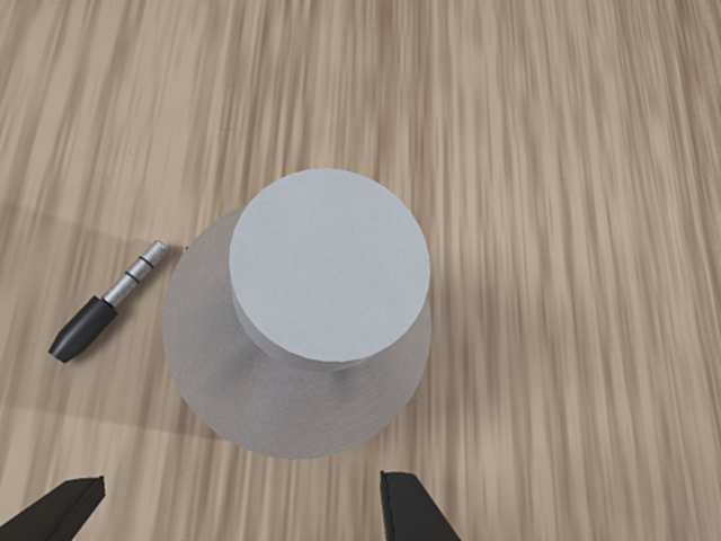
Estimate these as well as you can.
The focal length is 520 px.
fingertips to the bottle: 46 millimeters
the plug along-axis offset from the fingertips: 89 millimeters
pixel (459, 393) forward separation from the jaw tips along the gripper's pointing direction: 108 millimeters
